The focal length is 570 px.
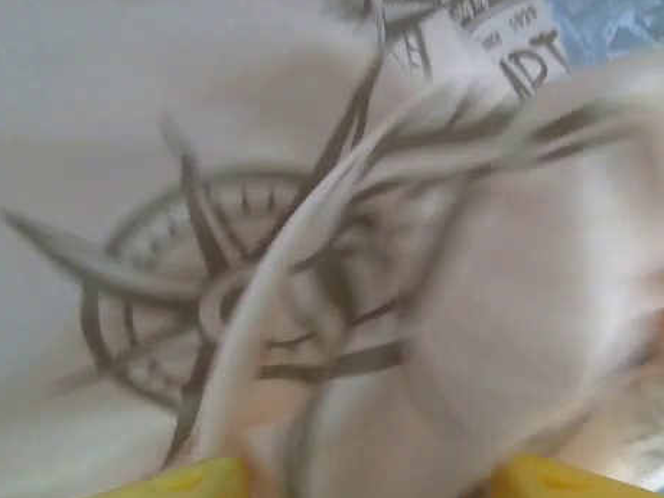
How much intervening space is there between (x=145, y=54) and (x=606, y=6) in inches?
10.96

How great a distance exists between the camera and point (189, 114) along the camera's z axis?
0.581 ft

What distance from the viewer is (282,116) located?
7.52 inches

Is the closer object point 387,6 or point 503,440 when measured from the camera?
point 503,440

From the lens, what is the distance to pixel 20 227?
0.148 metres

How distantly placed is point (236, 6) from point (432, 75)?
0.084 metres

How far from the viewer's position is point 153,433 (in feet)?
0.507

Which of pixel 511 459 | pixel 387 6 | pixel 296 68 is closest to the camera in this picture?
pixel 511 459

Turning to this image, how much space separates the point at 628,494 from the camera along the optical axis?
70 millimetres

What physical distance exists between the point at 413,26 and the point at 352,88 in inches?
2.10

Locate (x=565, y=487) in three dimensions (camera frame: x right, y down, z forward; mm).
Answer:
(32, 33, 75)

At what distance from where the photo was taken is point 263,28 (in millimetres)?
192

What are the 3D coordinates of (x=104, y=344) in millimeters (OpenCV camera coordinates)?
(-60, 25, 152)

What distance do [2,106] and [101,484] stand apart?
0.101m

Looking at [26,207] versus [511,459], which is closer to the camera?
[511,459]

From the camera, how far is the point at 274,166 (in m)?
0.187

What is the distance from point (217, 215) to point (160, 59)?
0.050m

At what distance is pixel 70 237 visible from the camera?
15.4 cm

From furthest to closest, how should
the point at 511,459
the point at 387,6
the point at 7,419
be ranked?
the point at 387,6, the point at 7,419, the point at 511,459

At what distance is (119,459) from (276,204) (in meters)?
0.087

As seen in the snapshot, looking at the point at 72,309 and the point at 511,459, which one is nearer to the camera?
the point at 511,459

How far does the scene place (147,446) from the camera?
0.153 metres

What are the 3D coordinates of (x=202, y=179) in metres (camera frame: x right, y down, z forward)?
(-0.039, -0.021, 0.175)
